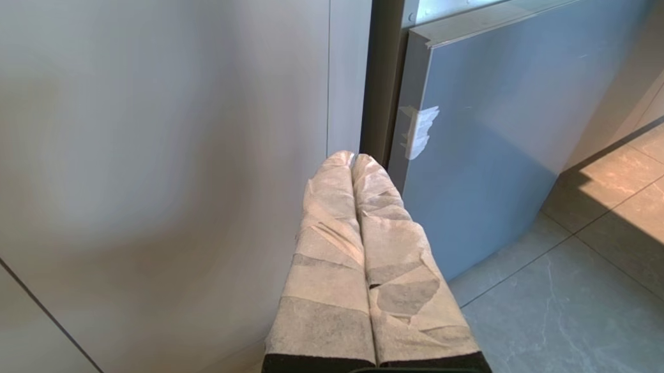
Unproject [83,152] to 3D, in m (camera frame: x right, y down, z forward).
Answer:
(-0.263, -0.037, 0.433)

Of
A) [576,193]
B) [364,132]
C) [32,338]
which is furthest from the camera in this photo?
[576,193]

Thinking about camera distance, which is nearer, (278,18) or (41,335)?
(278,18)

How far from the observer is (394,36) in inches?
22.83

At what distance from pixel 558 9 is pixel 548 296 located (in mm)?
815

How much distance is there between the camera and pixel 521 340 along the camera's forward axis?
1.087m

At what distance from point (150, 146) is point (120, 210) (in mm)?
94

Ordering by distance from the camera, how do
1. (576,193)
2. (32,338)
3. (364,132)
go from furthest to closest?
(576,193), (364,132), (32,338)

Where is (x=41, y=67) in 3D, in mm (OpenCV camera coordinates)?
(-260, -107, 364)

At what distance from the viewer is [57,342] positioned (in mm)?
579

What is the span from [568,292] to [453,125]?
2.623ft

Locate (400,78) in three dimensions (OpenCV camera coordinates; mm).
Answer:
(100, -160, 626)

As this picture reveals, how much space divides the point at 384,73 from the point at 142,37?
1.125 feet

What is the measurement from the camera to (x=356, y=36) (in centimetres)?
55.6

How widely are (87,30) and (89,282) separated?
13.31 inches

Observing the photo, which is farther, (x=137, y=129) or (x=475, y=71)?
(x=475, y=71)

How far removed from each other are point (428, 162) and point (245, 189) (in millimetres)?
302

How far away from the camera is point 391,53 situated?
59.5cm

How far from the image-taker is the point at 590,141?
1.366 meters

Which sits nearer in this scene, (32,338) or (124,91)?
(124,91)

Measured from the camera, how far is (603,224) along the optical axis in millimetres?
1373

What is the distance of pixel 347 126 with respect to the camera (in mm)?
657

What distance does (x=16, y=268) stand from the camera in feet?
1.541
